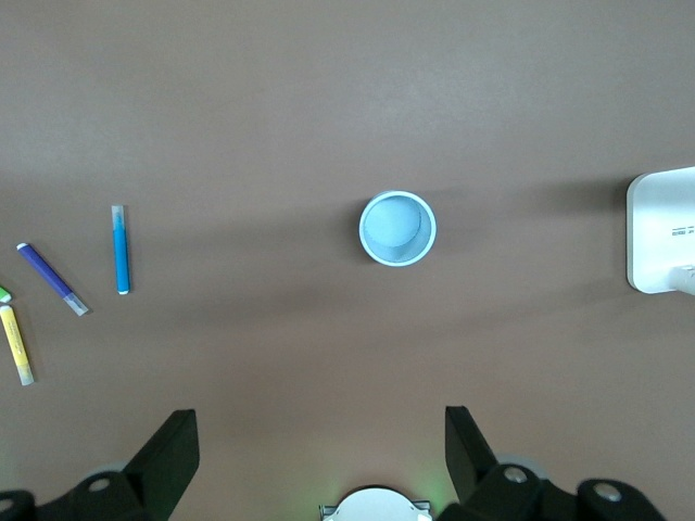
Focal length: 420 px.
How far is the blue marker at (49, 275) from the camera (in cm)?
59.2
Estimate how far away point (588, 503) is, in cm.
9.3
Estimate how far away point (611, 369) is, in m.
0.634
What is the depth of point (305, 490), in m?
0.709
